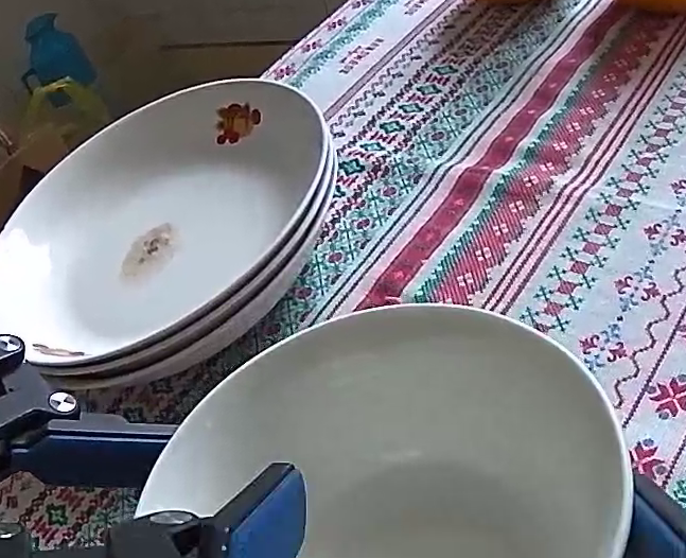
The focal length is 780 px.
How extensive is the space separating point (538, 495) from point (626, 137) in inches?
9.29

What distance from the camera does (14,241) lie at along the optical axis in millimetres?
384

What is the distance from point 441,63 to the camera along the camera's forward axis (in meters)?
0.439

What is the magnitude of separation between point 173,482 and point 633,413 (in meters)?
0.153

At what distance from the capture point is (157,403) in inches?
12.86

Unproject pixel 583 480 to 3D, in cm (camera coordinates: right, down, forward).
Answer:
(4.5, 3.8, 14.1)

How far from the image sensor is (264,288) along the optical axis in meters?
0.301

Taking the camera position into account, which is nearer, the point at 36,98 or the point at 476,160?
the point at 476,160

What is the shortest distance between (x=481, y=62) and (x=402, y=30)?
84 millimetres

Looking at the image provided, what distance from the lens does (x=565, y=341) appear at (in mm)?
274

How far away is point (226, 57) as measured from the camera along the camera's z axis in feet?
5.801

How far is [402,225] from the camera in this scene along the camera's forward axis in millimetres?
349

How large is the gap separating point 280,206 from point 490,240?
101 mm

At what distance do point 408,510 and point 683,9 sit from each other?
1.140 feet

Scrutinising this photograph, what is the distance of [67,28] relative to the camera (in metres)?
1.827

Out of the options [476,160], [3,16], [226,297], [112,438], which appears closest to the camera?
[112,438]

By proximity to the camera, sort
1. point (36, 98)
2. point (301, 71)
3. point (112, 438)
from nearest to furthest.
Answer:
point (112, 438)
point (301, 71)
point (36, 98)

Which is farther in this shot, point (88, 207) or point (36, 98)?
point (36, 98)

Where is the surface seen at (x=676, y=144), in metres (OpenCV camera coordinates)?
(0.146, -0.061, 0.325)

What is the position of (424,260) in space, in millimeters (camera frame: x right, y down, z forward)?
(34, -8, 328)

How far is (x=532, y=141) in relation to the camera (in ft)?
1.179

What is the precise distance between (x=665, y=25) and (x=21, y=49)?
1702 millimetres

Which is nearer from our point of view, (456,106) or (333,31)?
(456,106)
